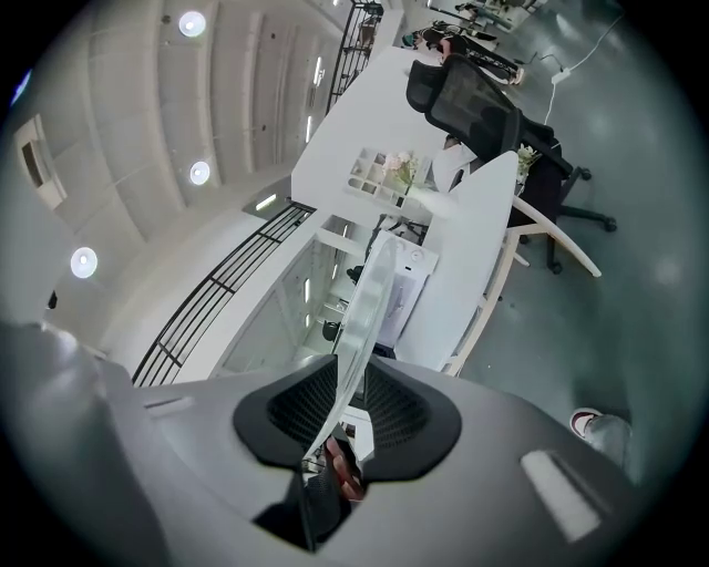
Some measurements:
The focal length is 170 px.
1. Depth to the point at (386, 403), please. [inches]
3.2 inches.
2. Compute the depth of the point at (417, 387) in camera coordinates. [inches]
2.7 inches.
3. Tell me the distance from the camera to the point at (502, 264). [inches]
29.2 inches.
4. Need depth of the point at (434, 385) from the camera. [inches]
2.7 inches.
